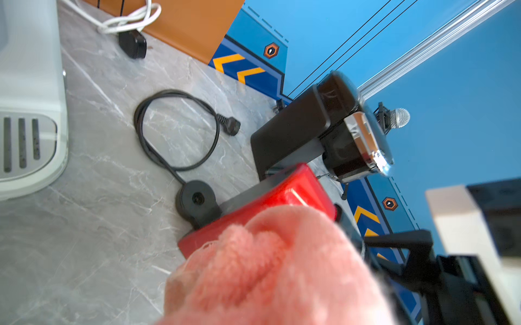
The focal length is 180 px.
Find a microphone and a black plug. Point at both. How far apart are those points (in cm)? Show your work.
Microphone: at (395, 119), depth ≈ 48.5 cm
Black plug: at (230, 123), depth ≈ 41.9 cm
Gap across the image ≈ 43.0 cm
Depth gap = 48.5 - 41.9 = 6.6 cm
Straight-line distance = sqrt(gap across the image^2 + depth gap^2) = sqrt(43.0^2 + 6.6^2) = 43.5 cm
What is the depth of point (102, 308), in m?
0.186
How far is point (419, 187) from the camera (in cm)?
60.9
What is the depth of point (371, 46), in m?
0.596
